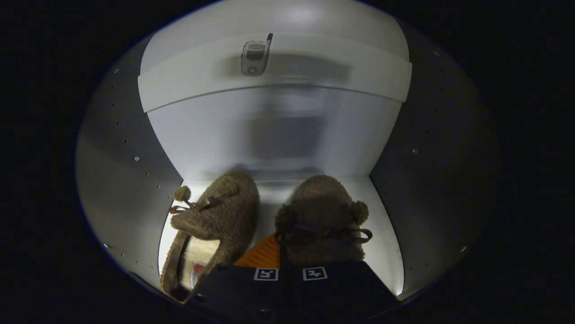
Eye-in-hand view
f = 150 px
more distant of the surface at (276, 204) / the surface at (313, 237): the surface at (276, 204)
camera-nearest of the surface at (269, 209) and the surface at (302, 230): the surface at (302, 230)
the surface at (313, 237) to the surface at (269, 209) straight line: 10.4 centimeters
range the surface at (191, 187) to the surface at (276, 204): 16.1 centimeters
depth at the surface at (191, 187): 22.1 centimeters
